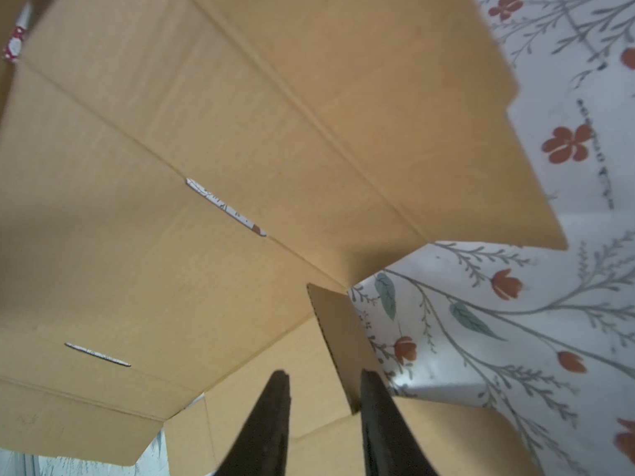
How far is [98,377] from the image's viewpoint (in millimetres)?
202

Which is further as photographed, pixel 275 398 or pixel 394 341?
pixel 394 341

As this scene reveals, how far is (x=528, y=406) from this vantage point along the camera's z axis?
0.106 meters

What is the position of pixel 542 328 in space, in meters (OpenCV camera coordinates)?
(0.088, 0.033, 0.108)

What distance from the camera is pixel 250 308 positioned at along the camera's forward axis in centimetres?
17.1

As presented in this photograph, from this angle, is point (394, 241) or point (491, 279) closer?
point (491, 279)

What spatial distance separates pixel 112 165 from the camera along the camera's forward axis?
10.6 centimetres

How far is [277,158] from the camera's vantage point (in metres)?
0.104

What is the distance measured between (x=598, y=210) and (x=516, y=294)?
4.2cm

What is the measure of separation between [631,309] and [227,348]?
20.2 centimetres

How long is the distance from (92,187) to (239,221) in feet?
0.187

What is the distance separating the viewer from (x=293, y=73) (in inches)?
3.05

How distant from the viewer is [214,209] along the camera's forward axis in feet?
0.402

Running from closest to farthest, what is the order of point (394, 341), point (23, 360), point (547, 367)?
point (547, 367) → point (394, 341) → point (23, 360)

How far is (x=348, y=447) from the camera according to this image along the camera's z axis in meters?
0.141

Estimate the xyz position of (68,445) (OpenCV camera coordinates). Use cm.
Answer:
(-19.7, 15.3, 23.1)

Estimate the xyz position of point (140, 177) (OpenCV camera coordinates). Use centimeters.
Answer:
(-6.9, -2.2, 11.1)

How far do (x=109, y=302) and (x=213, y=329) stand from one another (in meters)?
0.057

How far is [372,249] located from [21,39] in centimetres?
14.5

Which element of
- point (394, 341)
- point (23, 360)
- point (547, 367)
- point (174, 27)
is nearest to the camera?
point (174, 27)

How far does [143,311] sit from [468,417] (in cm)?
17.1

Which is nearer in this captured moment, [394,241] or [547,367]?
[547,367]

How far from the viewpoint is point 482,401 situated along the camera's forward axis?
0.115 meters
